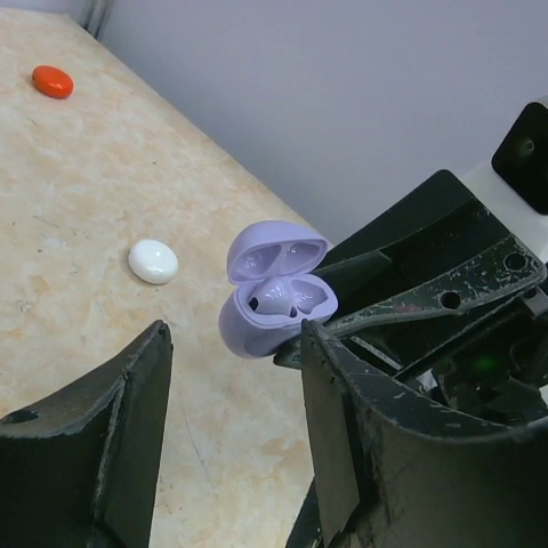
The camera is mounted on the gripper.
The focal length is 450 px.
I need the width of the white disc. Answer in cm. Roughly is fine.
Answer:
5 cm, roughly.
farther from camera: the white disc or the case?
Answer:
The white disc is further.
